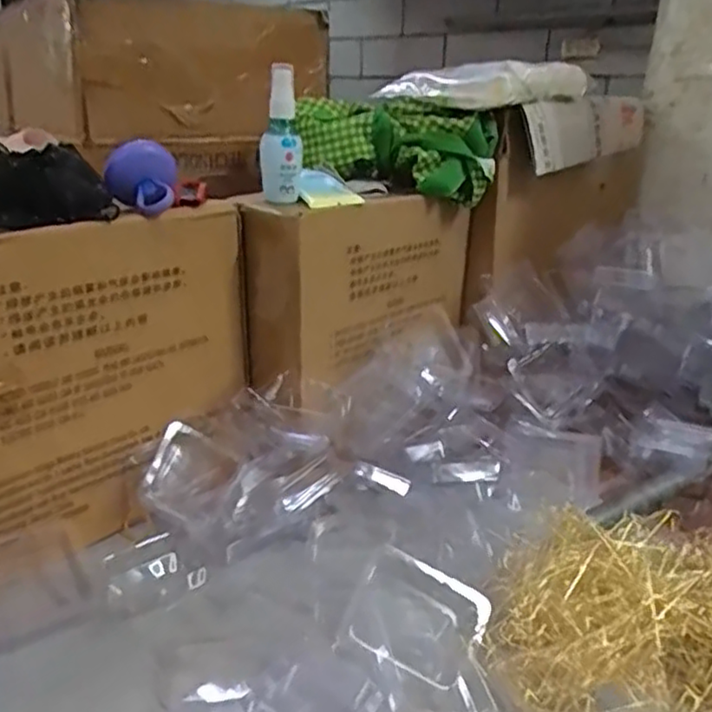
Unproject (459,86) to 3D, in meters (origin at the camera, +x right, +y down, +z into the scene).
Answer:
(0.105, -0.274, 0.707)

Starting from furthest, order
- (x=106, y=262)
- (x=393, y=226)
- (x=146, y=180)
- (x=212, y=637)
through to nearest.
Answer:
(x=393, y=226)
(x=146, y=180)
(x=106, y=262)
(x=212, y=637)

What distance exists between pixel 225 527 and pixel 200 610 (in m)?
0.102

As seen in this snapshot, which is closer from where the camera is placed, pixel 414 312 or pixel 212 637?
pixel 212 637

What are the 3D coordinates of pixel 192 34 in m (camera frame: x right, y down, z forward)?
(-0.185, -0.365, 0.791)

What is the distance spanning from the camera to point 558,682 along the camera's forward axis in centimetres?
43.2

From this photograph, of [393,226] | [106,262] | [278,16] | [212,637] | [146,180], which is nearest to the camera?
[212,637]

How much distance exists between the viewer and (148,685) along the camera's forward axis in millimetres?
466

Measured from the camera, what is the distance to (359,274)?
0.688 meters

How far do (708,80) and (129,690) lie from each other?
981mm

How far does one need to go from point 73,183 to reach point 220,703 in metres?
0.410

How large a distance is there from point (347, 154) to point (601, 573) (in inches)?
19.61

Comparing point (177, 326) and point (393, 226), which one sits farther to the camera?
point (393, 226)

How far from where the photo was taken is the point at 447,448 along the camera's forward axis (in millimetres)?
683

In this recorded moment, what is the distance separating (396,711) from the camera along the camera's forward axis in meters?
0.439

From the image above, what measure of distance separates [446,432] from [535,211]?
1.117 ft

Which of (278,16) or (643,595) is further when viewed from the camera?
(278,16)

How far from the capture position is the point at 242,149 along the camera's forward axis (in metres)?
0.868

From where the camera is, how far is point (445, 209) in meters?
0.774

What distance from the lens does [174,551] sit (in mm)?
600

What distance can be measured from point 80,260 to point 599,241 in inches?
23.80

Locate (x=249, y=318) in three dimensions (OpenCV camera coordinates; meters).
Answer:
(-0.101, -0.035, 0.659)

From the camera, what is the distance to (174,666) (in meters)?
0.477
